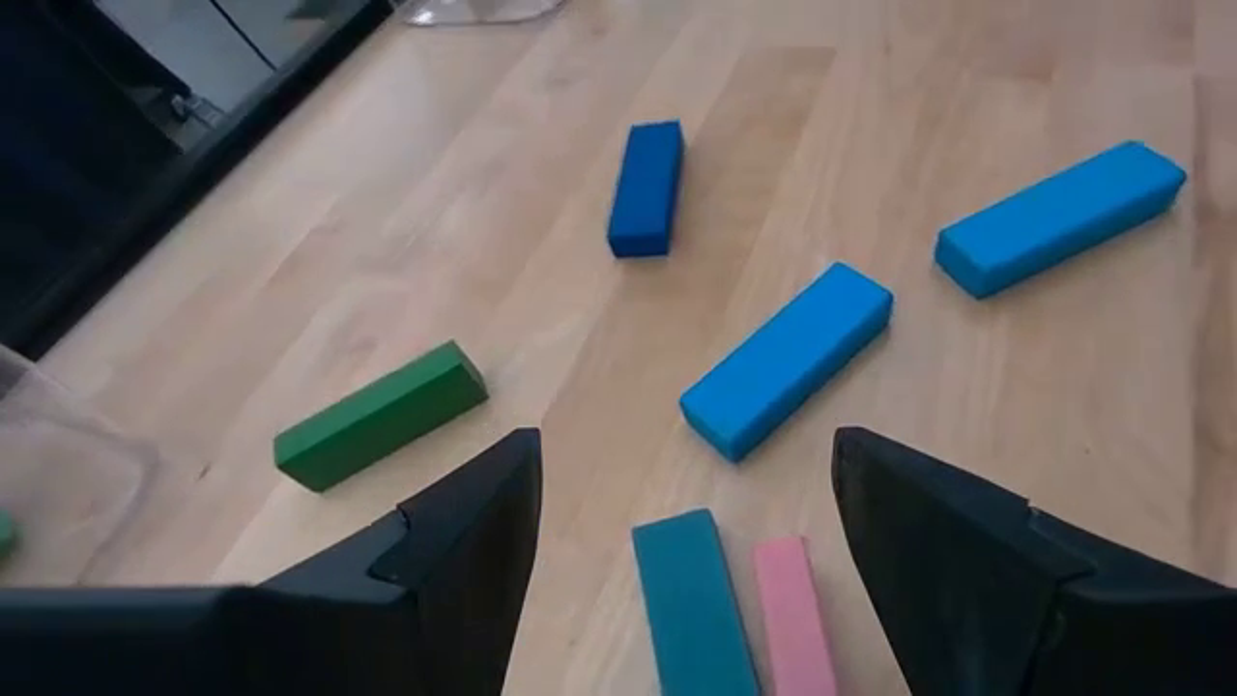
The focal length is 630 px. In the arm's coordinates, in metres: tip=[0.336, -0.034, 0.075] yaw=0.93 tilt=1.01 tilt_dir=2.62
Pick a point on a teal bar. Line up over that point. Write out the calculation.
Teal bar: pixel (692, 590)
Where the gripper would land: (716, 588)
Offset right in the image ≈ -0.007 m
Offset up in the image ≈ -0.001 m
Image right, in the arm's axes = (cos(yaw), sin(yaw)) = (cos(0.93), sin(0.93)) = (0.598, 0.802)
Image up, in the arm's axes = (-sin(yaw), cos(yaw)) = (-0.802, 0.598)
Move = offset right × image right + offset up × image up = -0.007 × (0.598, 0.802) + (-0.001) × (-0.802, 0.598) = (-0.003, -0.006) m
New position = tip + move = (0.336, -0.034) + (-0.003, -0.006) = (0.333, -0.040) m
Distance to move = √((-0.003)² + (-0.006)²) = 0.007 m
Already lined up (within 0.02 m)? 0.007 < 0.02, so yes
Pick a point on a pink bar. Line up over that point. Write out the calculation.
Pink bar: pixel (789, 604)
Where the gripper would land: (716, 588)
Offset right in the image ≈ 0.017 m
Offset up in the image ≈ -0.008 m
Image right, in the arm's axes = (cos(yaw), sin(yaw)) = (cos(0.93), sin(0.93)) = (0.598, 0.802)
Image up, in the arm's axes = (-sin(yaw), cos(yaw)) = (-0.802, 0.598)
Move = offset right × image right + offset up × image up = 0.017 × (0.598, 0.802) + (-0.008) × (-0.802, 0.598) = (0.017, 0.009) m
New position = tip + move = (0.336, -0.034) + (0.017, 0.009) = (0.353, -0.025) m
Distance to move = √(0.017² + 0.009²) = 0.019 m
Already lined up (within 0.02 m)? 0.019 < 0.02, so yes
